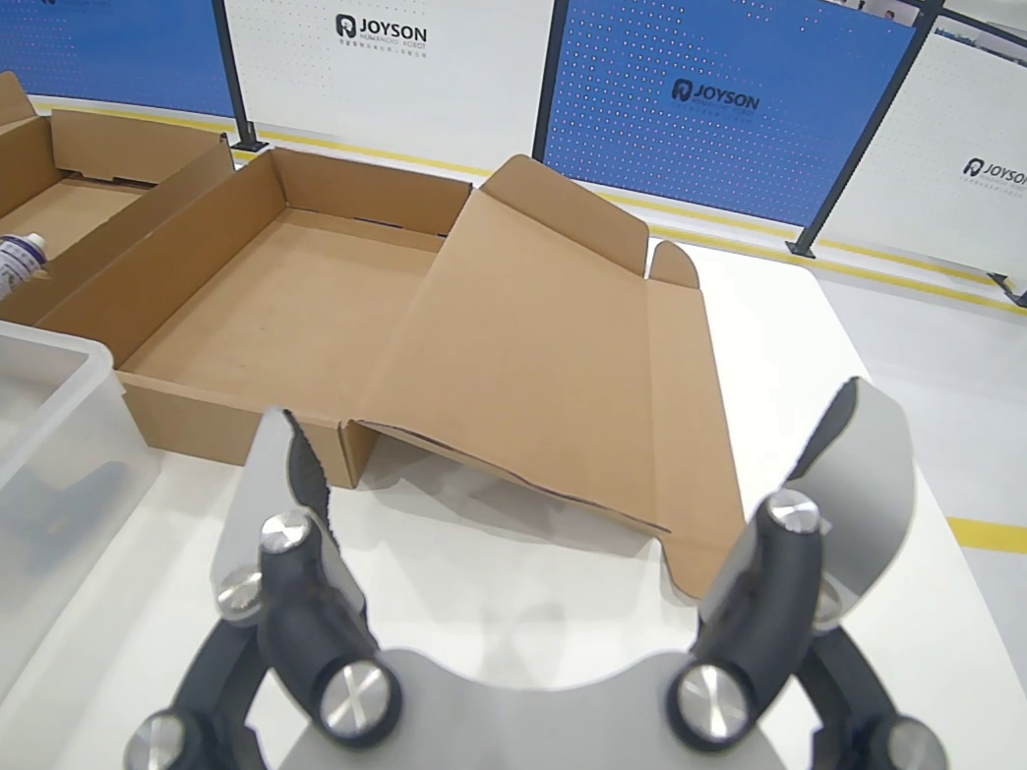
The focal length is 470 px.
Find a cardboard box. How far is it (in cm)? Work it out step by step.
Pixel: (518, 348)
Edge pixels: (137, 244), (722, 408)
Size in the image = sqrt((722 - 137)^2 + (408 - 244)^2) = 608 px
Actual size ≈ 48.3 cm
Depth = focal length * actual size / size in the image = 470 * 48.3 / 608 = 37.3 cm
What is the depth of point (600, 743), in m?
0.055
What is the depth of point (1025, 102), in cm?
189.3
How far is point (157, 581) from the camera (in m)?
0.246
